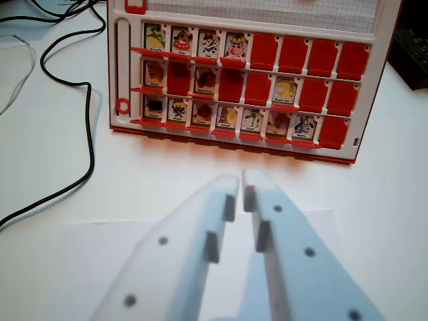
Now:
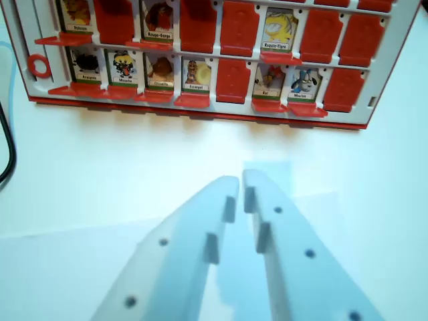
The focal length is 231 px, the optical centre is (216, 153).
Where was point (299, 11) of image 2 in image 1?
[298, 79]
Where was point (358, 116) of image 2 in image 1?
[346, 153]
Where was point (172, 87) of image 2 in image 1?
[209, 125]
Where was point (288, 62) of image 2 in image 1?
[291, 110]
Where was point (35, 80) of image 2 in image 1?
[118, 115]
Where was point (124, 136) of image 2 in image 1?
[170, 157]
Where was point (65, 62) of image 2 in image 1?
[141, 104]
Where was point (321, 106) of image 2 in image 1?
[317, 143]
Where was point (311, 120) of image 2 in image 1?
[311, 153]
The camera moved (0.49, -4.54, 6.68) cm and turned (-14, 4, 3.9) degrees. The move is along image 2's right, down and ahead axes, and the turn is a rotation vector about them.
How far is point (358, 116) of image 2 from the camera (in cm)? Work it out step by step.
In image 1: (346, 153)
Lens distortion: small
Corrected for the turn = (346, 153) rotated by (14, -4, -3.9) degrees = (327, 88)
Shift in x = 327 - 358 = -31 px
Pixels from centre = 327 - 216 = 111 px
Depth = (focal length * move right - pixels from centre * move ahead) / shift = (231 * 0.49 - 111 * 6.68) / (-31) = (113.19 - 741.48) / (-31) = -628.29 / (-31) = 20.3 cm
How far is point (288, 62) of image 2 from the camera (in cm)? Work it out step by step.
In image 1: (291, 110)
Lens distortion: small
Corrected for the turn = (291, 110) rotated by (14, -4, -3.9) degrees = (274, 44)
Shift in y = 44 - 62 = -18 px
Pixels from centre = 44 - 153 = -109 px
Depth = (focal length * move down - pixels from centre * move ahead) / shift = (231 * (-4.54) - (-109) * 6.68) / (-18) = (-1048.74 - (-728.12)) / (-18) = -320.62 / (-18) = 17.8 cm
